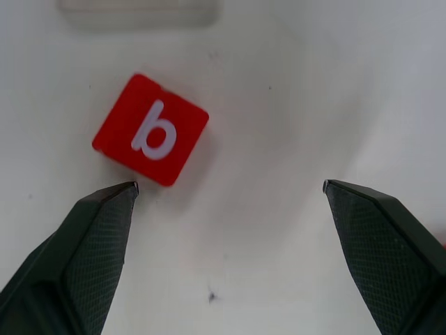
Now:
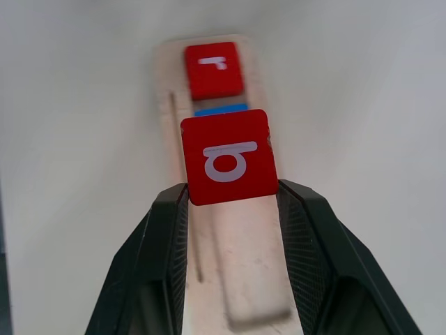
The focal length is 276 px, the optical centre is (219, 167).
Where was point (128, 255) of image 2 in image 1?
on the gripper
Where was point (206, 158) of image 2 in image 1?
moved
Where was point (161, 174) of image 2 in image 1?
out of view
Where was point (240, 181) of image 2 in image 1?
moved
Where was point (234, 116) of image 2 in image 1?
moved
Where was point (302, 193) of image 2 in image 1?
on the gripper
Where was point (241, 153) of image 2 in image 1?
moved
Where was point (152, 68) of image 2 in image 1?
out of view
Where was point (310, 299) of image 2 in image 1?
on the gripper
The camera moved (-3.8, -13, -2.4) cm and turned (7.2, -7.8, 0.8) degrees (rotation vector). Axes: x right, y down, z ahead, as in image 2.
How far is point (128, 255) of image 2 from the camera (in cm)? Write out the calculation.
Same point in image 1: it moves with the camera, so can't triangulate
Estimated depth ≈ 6.5 cm
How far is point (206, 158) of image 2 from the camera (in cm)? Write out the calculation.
Same point in image 1: it moved, so can't triangulate
Estimated depth ≈ 9.9 cm
